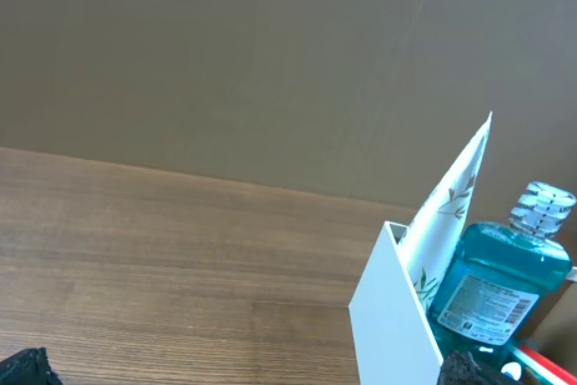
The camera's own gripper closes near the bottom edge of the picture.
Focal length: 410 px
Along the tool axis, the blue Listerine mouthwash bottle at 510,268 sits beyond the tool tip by 7.6 inches.
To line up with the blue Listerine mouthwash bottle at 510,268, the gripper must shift right.
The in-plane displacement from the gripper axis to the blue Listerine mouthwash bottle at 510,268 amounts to 8.0 inches right and 3.6 inches down.
